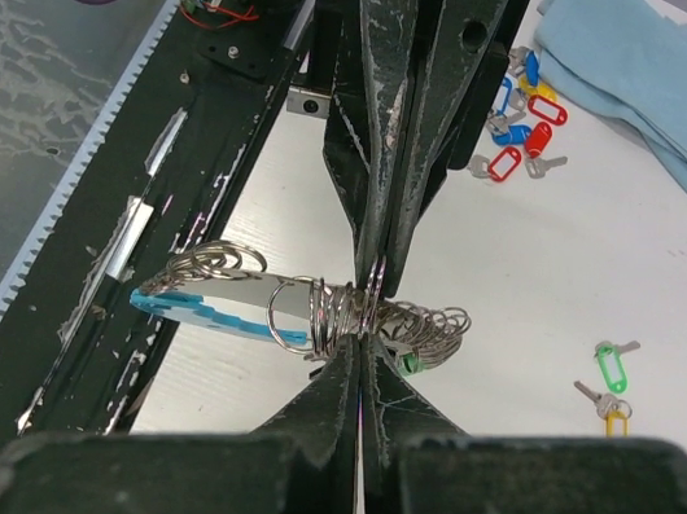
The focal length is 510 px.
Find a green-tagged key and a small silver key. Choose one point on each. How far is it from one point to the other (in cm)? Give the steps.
Green-tagged key: pixel (608, 355), depth ≈ 50.7 cm
Small silver key: pixel (537, 167), depth ≈ 53.8 cm
Difference in the image plane ≈ 20.6 cm
Depth difference = 53.8 - 50.7 = 3.1 cm
Straight-line distance = sqrt(difference in the image plane^2 + depth difference^2) = sqrt(20.6^2 + 3.1^2) = 20.8 cm
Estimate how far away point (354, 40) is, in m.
0.171
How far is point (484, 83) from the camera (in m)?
0.185
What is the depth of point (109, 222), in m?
0.429
